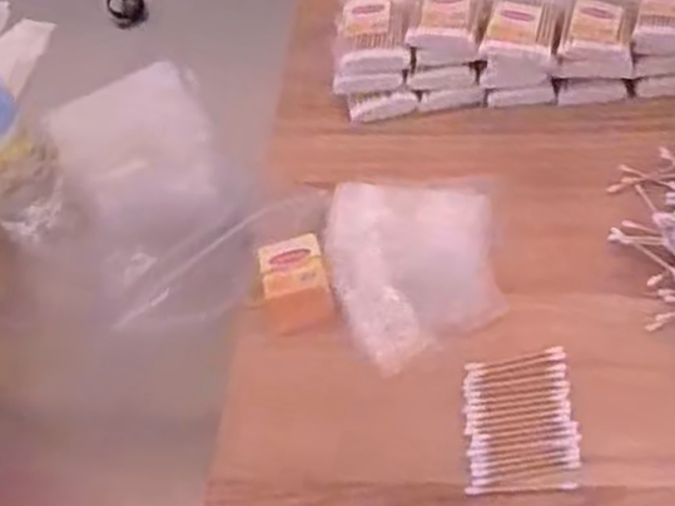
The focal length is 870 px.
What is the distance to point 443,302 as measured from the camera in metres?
0.633

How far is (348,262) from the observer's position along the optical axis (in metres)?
0.638

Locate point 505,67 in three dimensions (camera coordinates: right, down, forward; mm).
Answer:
(140, -156, 709)

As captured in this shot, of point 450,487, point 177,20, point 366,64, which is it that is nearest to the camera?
point 450,487

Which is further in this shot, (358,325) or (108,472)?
(108,472)

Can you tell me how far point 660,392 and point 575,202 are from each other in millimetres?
162

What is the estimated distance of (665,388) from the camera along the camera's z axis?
1.980 feet

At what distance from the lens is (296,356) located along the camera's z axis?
24.92 inches

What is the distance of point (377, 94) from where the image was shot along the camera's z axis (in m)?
0.729

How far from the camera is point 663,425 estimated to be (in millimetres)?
596

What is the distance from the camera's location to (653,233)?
0.635 m

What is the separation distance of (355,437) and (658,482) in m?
0.208

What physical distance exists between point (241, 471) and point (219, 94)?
6.475 ft

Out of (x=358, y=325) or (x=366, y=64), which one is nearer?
(x=358, y=325)

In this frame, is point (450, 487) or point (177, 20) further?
point (177, 20)

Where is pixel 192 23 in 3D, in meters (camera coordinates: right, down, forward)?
(-0.420, -0.682, 2.635)

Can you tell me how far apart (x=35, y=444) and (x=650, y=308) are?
1.631 ft

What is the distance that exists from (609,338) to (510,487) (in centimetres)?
13.4

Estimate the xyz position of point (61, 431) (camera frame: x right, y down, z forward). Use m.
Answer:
(-0.216, 0.141, 0.774)

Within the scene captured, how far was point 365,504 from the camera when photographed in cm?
57.9

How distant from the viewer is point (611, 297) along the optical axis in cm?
63.6

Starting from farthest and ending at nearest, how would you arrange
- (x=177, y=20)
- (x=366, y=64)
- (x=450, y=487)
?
(x=177, y=20) > (x=366, y=64) > (x=450, y=487)

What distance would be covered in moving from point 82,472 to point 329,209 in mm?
303
